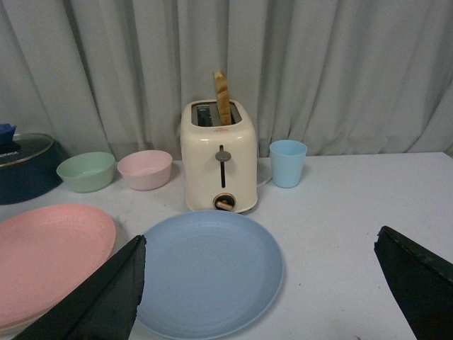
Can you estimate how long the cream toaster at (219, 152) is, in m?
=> 0.178
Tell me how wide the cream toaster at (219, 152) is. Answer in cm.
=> 12.7
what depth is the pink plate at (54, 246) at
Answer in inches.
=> 17.8
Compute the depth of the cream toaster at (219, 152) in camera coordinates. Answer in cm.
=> 44.1
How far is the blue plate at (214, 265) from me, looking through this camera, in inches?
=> 16.4
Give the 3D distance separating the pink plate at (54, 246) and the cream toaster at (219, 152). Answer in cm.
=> 30.8
